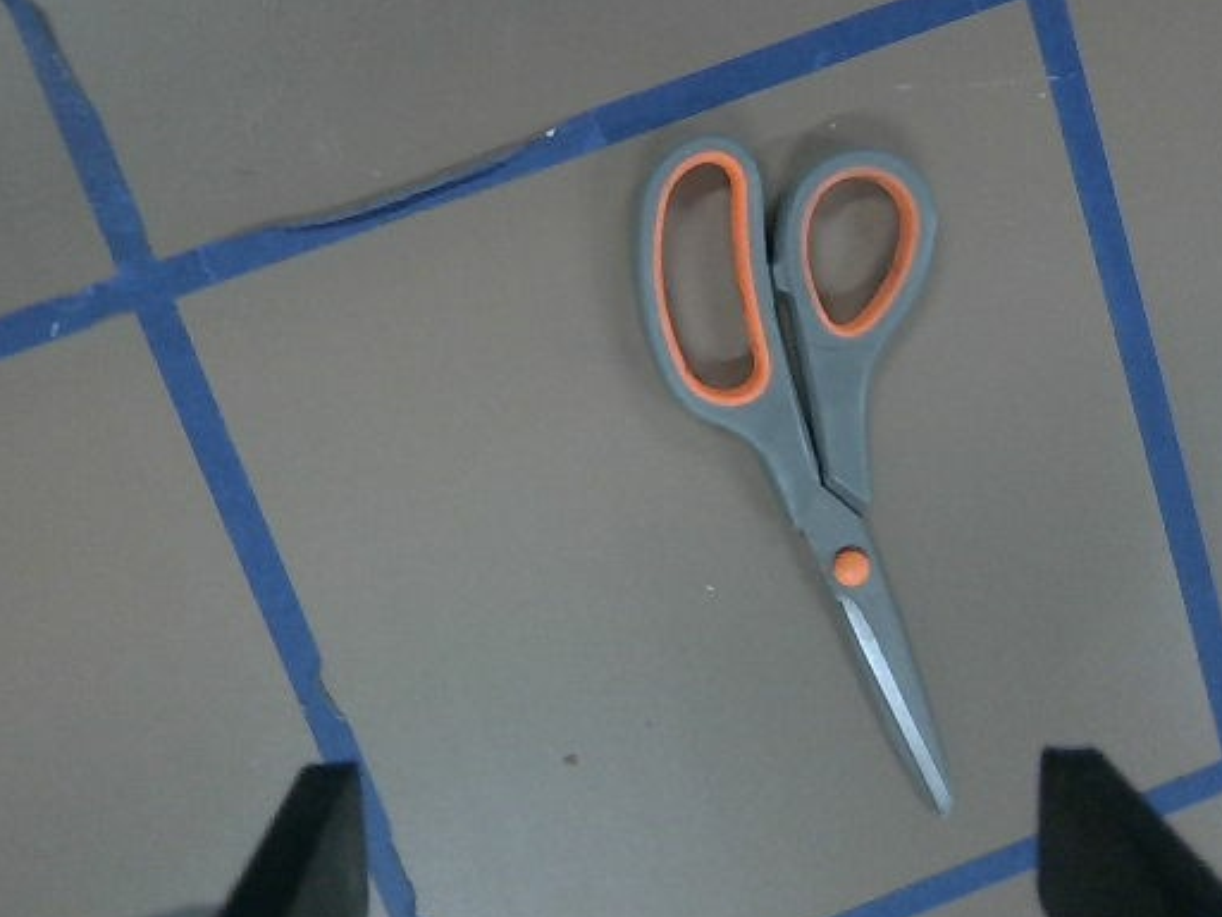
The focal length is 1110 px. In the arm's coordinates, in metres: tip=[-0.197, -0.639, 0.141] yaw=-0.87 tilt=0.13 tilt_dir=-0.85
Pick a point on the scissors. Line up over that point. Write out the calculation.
Scissors: at (805, 428)
Where the gripper would land: (595, 546)
Gap right in the picture ≈ 0.055 m
Gap up in the picture ≈ 0.031 m
Picture right, in the arm's axes = (cos(yaw), sin(yaw)) = (cos(-0.87), sin(-0.87)) = (0.645, -0.764)
Picture up, in the arm's axes = (-sin(yaw), cos(yaw)) = (0.764, 0.645)
Move = gap right · picture right + gap up · picture up = 0.055 · (0.645, -0.764) + 0.031 · (0.764, 0.645) = (0.059, -0.022) m
New position = tip + move = (-0.197, -0.639) + (0.059, -0.022) = (-0.138, -0.661) m
Length of the move = √(0.059² + (-0.022)²) = 0.063 m
Lined up to begin with (within 0.02 m)? 0.063 ≥ 0.02, so no
